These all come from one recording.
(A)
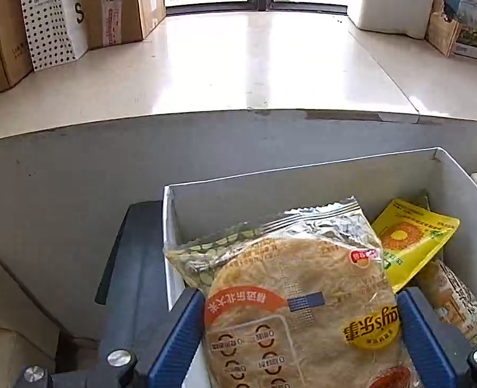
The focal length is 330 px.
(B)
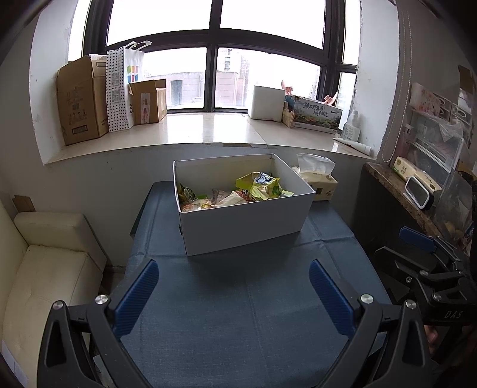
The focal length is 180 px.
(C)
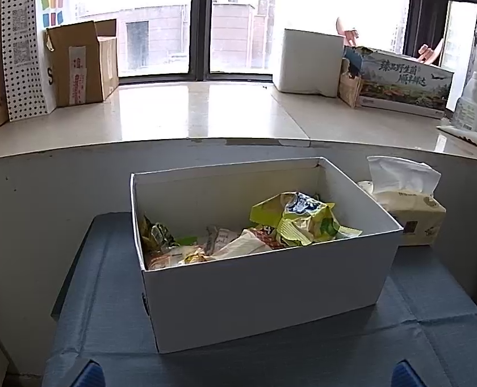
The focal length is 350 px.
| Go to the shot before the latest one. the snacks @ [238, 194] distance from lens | 400 mm |
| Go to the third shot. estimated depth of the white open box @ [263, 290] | 336 mm |
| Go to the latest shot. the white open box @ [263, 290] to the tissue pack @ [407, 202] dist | 311 mm |
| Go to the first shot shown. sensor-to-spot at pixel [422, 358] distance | 77 mm |
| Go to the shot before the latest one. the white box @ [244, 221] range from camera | 349 mm |
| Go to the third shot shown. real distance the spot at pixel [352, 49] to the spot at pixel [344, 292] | 699 mm |
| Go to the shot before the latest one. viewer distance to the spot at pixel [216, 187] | 519 mm |
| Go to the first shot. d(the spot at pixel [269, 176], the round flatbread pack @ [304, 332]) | 193 mm |
